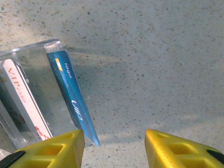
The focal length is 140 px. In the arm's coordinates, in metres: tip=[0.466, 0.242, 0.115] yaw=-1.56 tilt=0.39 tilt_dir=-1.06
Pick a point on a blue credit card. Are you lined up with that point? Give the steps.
Blue credit card: pixel (71, 101)
Where the gripper would land: (88, 92)
Error right in the picture ≈ -0.025 m
Error up in the picture ≈ 0.009 m (as if seen from straight overhead; perspective puts the point's pixel below the landing spot)
Picture right, in the arm's axes = (cos(yaw), sin(yaw)) = (cos(-1.56), sin(-1.56)) = (0.011, -1.000)
Picture up, in the arm's axes = (-sin(yaw), cos(yaw)) = (1.000, 0.011)
Move = error right × picture right + error up × picture up = -0.025 × (0.011, -1.000) + 0.009 × (1.000, 0.011) = (0.009, 0.025) m
Target = tip + move = (0.466, 0.242) + (0.009, 0.025) = (0.475, 0.267) m
Length of the move = √(0.009² + 0.025²) = 0.027 m
Lined up (within 0.02 m)? 0.027 ≥ 0.02, so no
